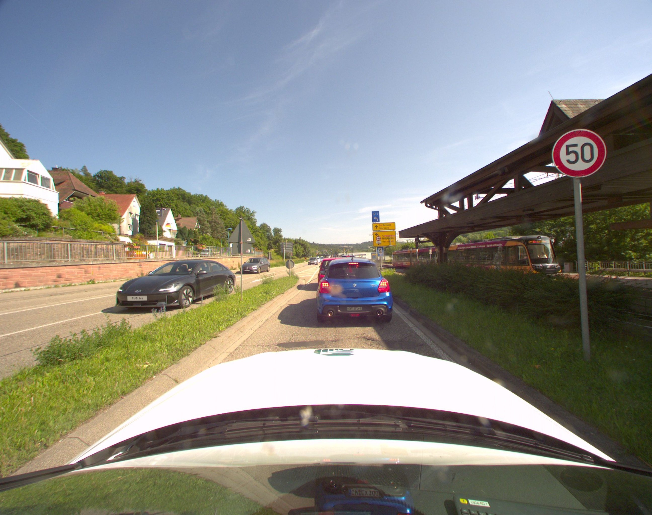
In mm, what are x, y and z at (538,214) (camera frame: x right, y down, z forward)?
(6700, -1307, 7852)

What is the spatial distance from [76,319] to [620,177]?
1168 centimetres

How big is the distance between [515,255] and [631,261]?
9664 mm

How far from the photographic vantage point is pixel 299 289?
11567 mm

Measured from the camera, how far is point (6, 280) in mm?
10965

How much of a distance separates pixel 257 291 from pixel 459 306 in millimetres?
7079

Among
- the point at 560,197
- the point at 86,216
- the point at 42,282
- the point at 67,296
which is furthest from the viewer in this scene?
the point at 86,216

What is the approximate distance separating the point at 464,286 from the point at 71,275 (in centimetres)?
1917

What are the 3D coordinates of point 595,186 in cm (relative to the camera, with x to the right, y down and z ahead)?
(485, -125, 447)

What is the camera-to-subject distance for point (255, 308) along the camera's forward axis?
6481 millimetres

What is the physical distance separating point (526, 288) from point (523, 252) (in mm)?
16179

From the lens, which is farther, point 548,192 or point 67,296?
point 67,296

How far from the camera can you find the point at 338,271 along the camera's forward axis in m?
5.54

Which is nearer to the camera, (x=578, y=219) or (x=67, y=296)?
(x=67, y=296)

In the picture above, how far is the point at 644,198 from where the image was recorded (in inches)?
223

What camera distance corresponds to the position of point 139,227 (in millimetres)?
51148

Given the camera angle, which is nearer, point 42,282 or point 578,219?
point 42,282

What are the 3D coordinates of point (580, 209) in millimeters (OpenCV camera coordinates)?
(7354, -1345, 7170)

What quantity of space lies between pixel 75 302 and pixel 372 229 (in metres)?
16.8

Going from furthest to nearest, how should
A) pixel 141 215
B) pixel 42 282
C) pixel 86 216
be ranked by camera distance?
pixel 141 215 > pixel 86 216 > pixel 42 282

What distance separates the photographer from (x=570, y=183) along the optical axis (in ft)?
14.8

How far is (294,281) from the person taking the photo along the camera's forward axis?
13.2 metres

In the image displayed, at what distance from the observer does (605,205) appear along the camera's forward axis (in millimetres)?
6689
